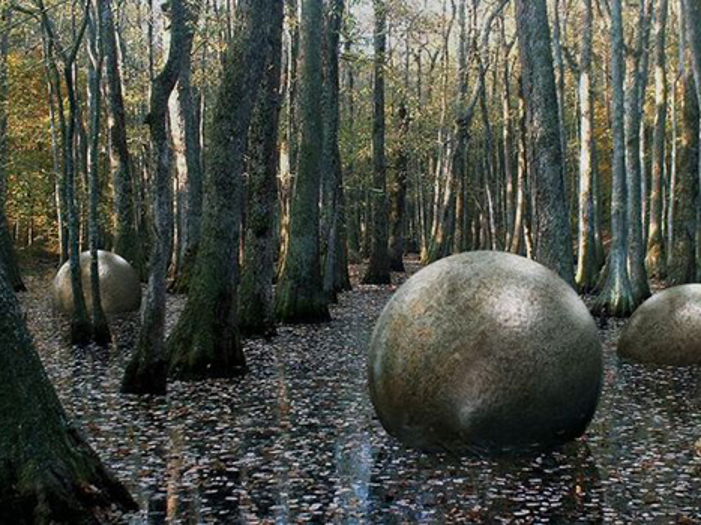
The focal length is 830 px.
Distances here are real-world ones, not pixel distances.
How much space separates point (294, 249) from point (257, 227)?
3170mm

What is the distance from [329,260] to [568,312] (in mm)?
15867

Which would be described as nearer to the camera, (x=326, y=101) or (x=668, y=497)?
(x=668, y=497)

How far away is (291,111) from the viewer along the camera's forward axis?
32586 mm

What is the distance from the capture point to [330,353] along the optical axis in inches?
640

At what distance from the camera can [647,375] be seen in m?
13.4

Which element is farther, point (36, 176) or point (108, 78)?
point (36, 176)

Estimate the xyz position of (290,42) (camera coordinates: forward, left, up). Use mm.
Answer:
(32965, 2371, 8709)

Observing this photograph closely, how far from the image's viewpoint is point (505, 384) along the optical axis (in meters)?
8.44

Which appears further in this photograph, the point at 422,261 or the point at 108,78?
the point at 422,261

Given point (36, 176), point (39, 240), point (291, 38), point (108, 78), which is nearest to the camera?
point (108, 78)

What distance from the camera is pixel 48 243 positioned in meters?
56.8

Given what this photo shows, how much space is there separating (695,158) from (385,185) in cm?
1286

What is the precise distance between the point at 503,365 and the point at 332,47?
64.5 feet

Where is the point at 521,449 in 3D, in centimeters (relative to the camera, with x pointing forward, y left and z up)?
(869, -181, -197)

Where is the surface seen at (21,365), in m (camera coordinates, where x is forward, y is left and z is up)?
(6.26, 2.44, -0.76)

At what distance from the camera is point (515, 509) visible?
22.8 ft

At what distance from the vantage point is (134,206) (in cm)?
3441

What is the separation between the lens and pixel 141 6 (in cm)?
4498

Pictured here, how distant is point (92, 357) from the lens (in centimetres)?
1584

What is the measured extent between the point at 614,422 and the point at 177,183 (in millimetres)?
23620

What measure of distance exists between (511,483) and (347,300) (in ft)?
64.7

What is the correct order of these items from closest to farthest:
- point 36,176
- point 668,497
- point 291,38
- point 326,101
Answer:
point 668,497 → point 326,101 → point 291,38 → point 36,176
